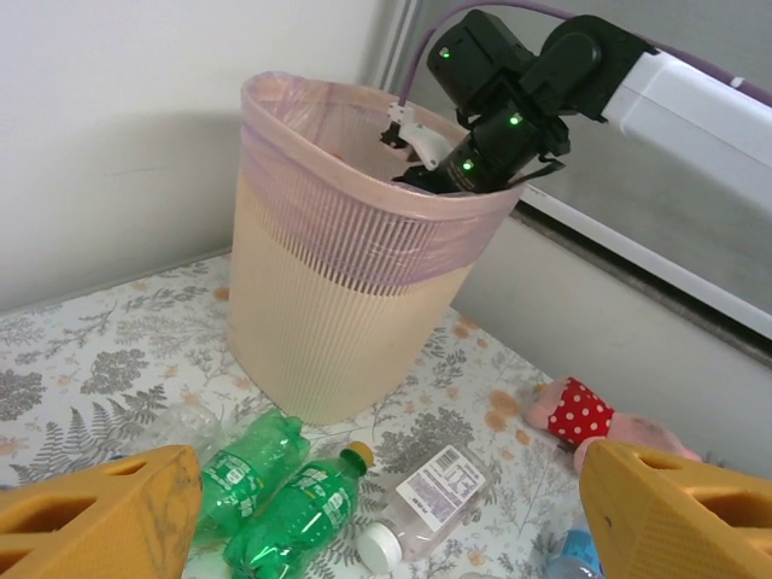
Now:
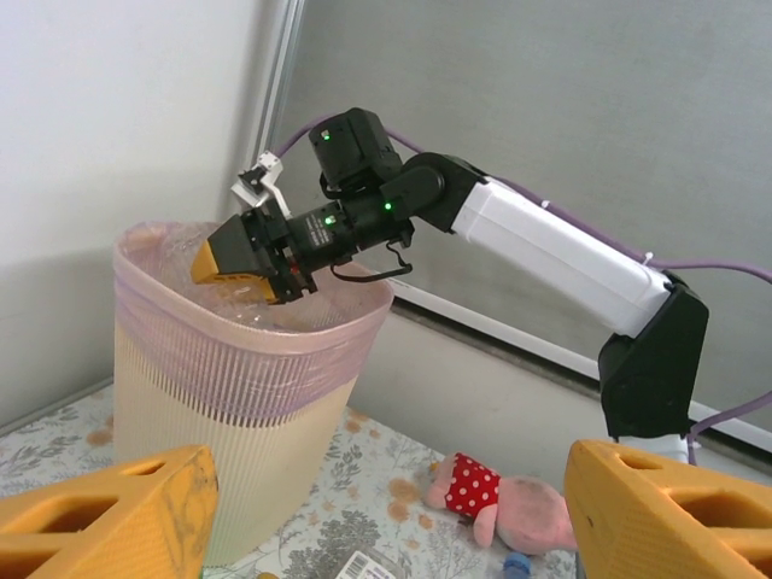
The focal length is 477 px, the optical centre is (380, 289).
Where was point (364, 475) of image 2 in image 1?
[466, 380]
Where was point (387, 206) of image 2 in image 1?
moved
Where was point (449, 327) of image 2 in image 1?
[583, 247]
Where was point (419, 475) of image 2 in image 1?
[522, 392]
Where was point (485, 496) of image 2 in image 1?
[594, 426]
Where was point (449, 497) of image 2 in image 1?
[553, 419]
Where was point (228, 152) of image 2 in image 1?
[371, 27]
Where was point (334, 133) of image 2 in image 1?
moved
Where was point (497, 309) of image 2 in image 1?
[646, 232]
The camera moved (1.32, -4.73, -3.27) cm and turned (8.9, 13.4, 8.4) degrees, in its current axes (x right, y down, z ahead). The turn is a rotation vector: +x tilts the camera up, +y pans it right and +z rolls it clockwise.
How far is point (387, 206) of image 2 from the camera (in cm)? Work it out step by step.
Match in image 1: it moved, so can't triangulate
Depth: about 42.3 cm
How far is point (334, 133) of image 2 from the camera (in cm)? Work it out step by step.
Match in image 1: it moved, so can't triangulate
Depth: about 43.4 cm
